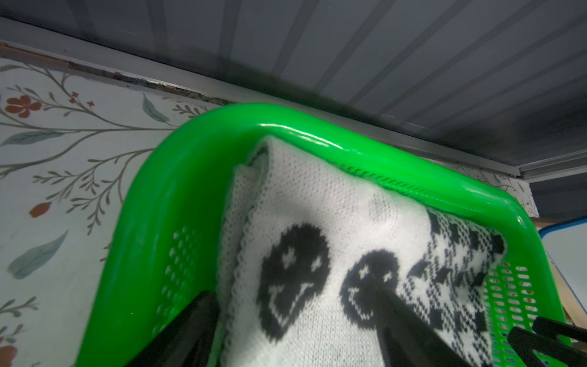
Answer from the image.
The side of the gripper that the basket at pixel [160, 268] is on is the left.
